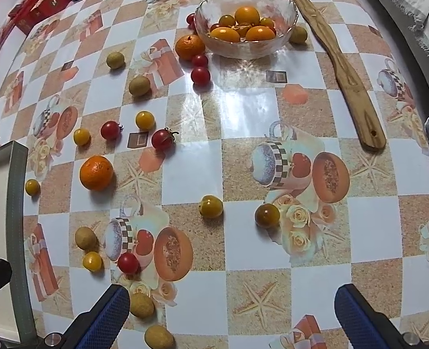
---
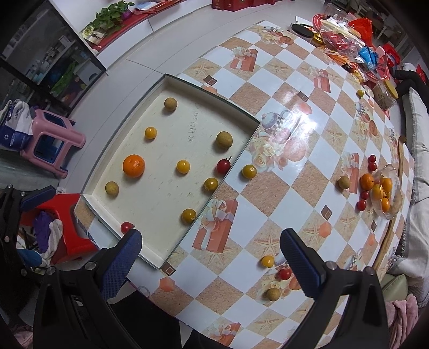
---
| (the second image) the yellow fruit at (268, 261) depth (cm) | 24 |
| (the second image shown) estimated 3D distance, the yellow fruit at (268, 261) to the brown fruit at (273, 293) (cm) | 7 |
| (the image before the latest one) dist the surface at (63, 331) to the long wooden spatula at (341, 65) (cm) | 49 |
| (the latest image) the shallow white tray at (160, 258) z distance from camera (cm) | 26 |
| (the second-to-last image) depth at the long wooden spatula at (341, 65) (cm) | 26 |
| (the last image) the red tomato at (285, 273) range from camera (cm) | 23 |
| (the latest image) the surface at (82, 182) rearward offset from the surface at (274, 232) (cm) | 65 |
